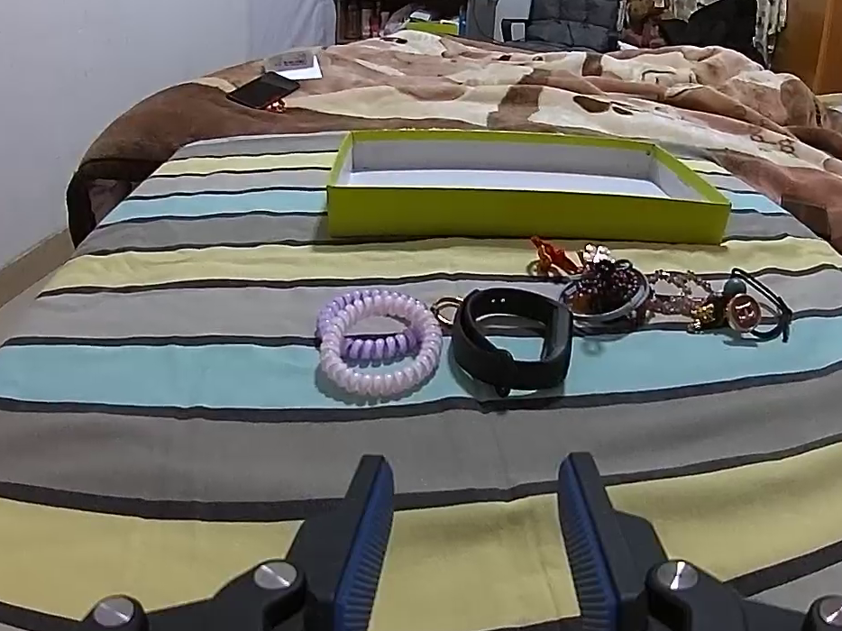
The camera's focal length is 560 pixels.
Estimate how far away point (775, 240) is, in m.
0.39
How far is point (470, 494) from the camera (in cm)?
17.9
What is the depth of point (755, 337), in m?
0.28
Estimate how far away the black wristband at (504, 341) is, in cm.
24.0
